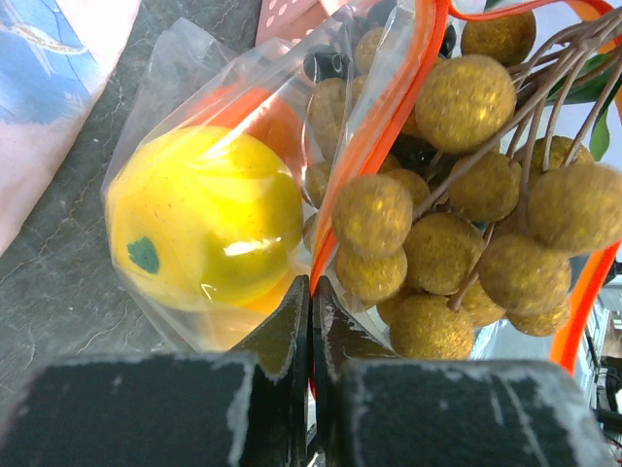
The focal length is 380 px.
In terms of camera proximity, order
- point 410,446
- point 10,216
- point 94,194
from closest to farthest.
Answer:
point 410,446, point 10,216, point 94,194

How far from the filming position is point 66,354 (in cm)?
19.2

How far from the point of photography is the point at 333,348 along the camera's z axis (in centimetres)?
7.9

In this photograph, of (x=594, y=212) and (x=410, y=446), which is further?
(x=594, y=212)

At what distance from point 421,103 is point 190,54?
0.201 metres

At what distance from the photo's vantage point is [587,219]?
0.290 ft

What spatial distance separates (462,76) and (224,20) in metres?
0.230

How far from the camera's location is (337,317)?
0.328 feet

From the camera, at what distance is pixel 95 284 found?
0.203m

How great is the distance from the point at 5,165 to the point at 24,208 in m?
0.021

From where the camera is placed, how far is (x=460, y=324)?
0.396 feet

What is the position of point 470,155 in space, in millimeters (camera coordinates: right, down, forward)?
(45, -23, 112)

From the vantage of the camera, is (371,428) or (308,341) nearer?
(371,428)

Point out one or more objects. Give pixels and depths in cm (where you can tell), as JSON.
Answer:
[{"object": "orange zip strip", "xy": [374, 141]}, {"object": "yellow fruit", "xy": [204, 229], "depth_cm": 13.5}]

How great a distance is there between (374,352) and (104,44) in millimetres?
217

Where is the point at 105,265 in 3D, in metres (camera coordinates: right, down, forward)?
(-0.117, 0.018, 0.207)

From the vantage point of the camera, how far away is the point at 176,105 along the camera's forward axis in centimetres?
24.1

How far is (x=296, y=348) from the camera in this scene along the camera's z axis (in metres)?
0.081
